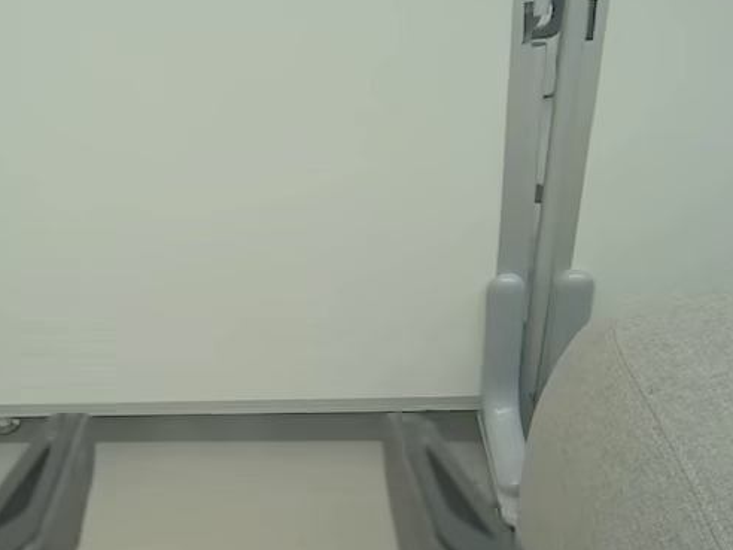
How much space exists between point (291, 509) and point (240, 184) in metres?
0.379

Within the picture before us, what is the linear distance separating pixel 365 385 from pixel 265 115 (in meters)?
0.342

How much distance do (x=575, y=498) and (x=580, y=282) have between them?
39.3cm

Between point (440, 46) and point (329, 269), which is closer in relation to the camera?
point (440, 46)

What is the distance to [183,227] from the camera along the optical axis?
815mm

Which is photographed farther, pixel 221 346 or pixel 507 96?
pixel 221 346

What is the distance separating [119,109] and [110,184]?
0.273 ft

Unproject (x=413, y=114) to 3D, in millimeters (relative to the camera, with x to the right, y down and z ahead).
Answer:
(41, -157, 775)

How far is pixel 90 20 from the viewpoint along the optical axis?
0.724 meters

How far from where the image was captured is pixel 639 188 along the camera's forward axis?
809mm

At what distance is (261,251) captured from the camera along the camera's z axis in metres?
0.830

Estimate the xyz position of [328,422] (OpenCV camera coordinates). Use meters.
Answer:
(-0.051, 0.201, 0.996)

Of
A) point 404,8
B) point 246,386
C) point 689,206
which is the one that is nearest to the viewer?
point 404,8

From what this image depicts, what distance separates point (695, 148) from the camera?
79.4 cm

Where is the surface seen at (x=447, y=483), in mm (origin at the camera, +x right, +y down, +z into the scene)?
(10, 27, 96)

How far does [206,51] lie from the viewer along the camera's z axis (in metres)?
0.743

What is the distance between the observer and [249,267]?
837mm

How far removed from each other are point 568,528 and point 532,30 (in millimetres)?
468

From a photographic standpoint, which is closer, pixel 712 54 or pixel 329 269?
pixel 712 54

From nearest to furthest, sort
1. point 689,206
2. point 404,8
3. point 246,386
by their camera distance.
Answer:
point 404,8 < point 689,206 < point 246,386

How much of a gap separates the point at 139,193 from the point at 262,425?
37.5cm

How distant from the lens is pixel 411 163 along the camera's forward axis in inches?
31.30

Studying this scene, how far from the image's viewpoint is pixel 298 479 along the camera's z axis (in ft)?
2.926
